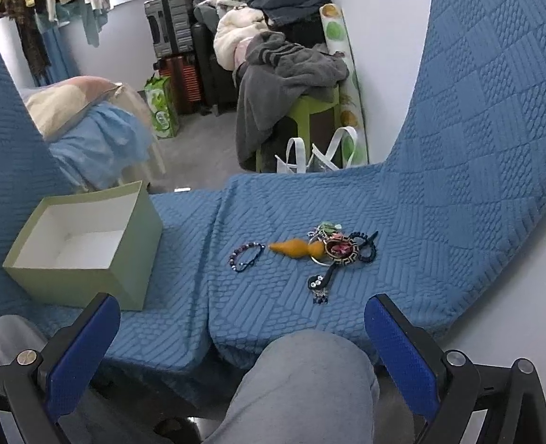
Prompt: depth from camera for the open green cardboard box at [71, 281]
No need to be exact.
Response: Approximately 0.33 metres

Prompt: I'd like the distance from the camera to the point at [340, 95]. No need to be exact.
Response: Approximately 0.97 metres

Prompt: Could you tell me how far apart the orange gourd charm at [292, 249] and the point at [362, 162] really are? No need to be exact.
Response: Approximately 0.65 metres

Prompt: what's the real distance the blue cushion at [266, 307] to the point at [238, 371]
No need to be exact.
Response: Approximately 0.16 metres

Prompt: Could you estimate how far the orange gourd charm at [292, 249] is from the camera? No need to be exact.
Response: Approximately 0.44 metres

